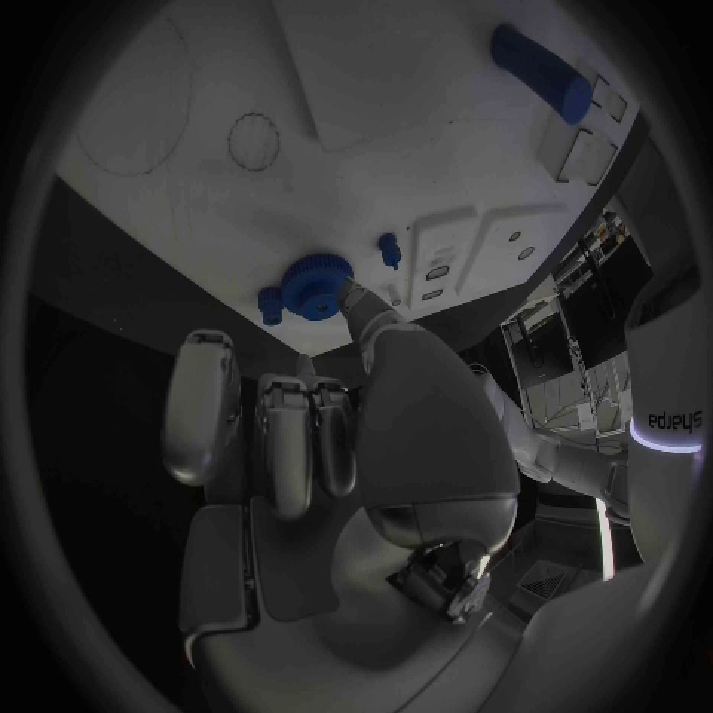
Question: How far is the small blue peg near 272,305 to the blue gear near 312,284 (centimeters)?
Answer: 3.5 cm

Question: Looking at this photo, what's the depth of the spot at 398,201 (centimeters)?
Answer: 11.0 cm

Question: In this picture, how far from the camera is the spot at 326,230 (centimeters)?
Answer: 11.9 cm

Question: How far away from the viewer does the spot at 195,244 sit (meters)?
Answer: 0.092 m

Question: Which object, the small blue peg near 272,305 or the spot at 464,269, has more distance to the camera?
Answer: The spot at 464,269

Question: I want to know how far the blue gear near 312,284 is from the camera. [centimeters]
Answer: 14.2 cm

